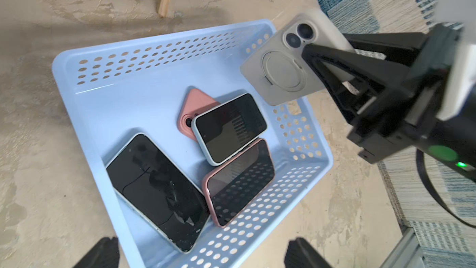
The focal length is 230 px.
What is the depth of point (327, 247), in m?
0.431
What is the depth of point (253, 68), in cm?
29.8
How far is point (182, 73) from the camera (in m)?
0.362
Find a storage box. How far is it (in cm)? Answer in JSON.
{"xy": [158, 48], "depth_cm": 27.8}
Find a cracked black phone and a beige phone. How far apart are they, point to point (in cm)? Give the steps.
Cracked black phone: pixel (158, 190), depth: about 28.6 cm
Beige phone: pixel (284, 69), depth: about 26.3 cm
Gap in the image plane: about 20.3 cm
Depth gap = 28.6 - 26.3 = 2.3 cm
Total distance = sqrt(gap in the image plane^2 + depth gap^2) = sqrt(20.3^2 + 2.3^2) = 20.4 cm
